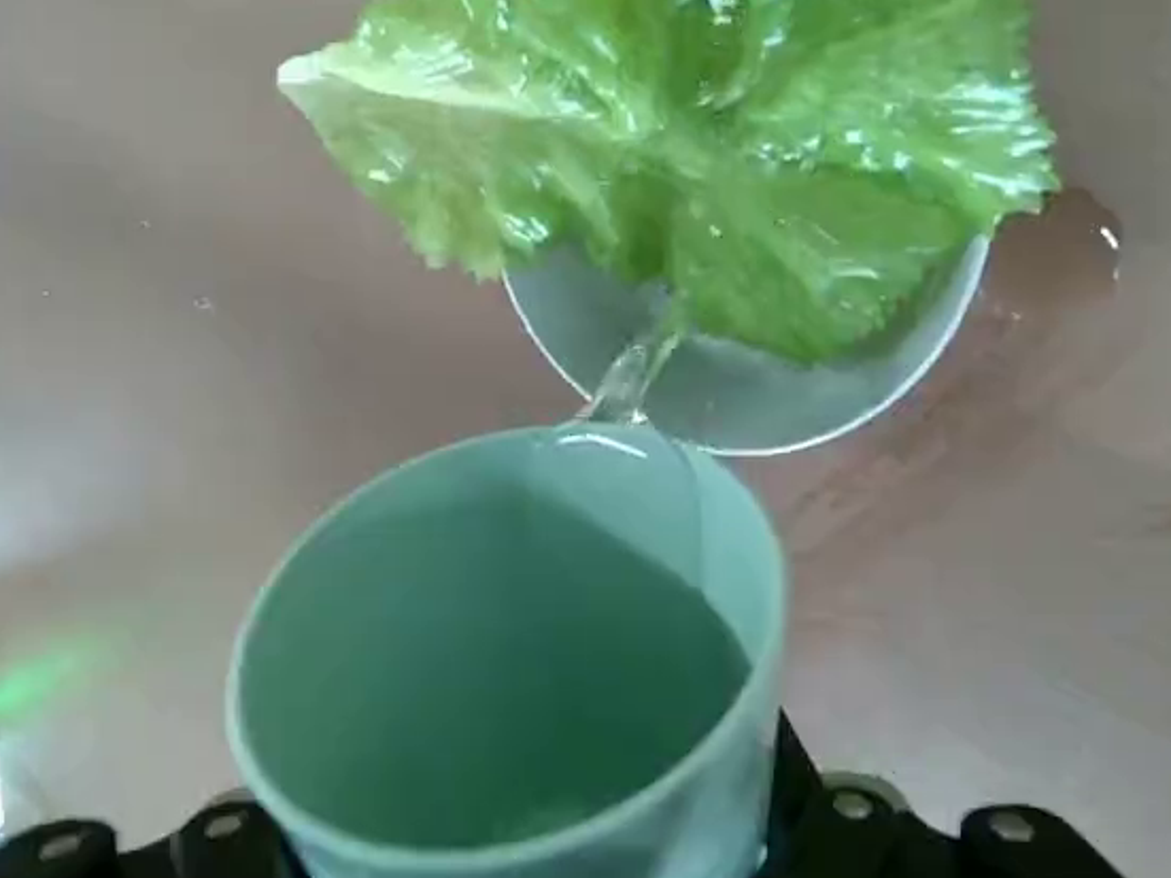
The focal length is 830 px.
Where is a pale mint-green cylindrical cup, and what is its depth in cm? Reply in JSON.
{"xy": [508, 662], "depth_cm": 15.1}
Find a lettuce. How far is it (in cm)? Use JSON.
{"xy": [770, 107], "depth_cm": 16.4}
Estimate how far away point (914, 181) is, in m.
0.160
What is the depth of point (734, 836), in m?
0.096
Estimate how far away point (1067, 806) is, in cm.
25.0
